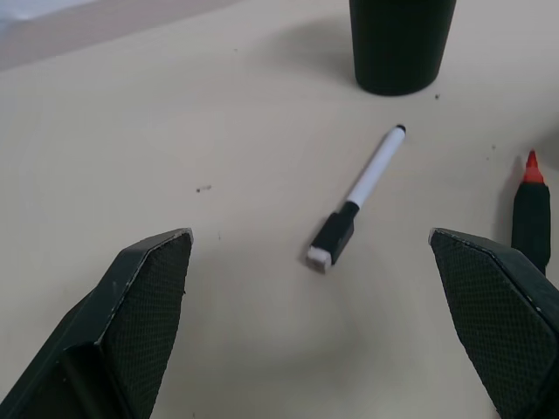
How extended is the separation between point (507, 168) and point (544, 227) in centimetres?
4.0

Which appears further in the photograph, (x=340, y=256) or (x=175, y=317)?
(x=340, y=256)

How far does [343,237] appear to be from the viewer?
0.158 metres

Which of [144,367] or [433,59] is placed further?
[433,59]

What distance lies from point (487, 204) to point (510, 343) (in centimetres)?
11.6

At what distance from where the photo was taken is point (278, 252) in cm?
16.5

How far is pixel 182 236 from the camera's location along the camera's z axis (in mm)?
95

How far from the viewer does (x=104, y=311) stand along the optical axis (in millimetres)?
60

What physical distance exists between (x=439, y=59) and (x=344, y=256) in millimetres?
163

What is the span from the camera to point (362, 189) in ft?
0.582

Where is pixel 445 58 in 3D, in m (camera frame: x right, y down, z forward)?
(0.121, -0.112, 0.248)

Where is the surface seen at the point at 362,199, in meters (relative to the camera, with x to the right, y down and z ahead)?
(0.042, -0.006, 0.174)

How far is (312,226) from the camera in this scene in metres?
0.172

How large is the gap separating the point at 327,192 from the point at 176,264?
0.363 ft

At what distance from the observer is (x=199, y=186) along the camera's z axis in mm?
204

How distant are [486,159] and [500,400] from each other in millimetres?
146

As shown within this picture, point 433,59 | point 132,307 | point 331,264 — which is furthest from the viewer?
point 433,59

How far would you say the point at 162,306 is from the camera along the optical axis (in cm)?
7.8

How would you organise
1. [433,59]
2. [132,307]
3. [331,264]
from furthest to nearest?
[433,59] > [331,264] > [132,307]

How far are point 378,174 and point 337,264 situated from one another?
58mm

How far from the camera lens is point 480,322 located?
77mm

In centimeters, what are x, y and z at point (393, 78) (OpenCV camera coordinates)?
(7.5, -8.8, 22.7)

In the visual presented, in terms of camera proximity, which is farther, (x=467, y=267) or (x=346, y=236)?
(x=346, y=236)
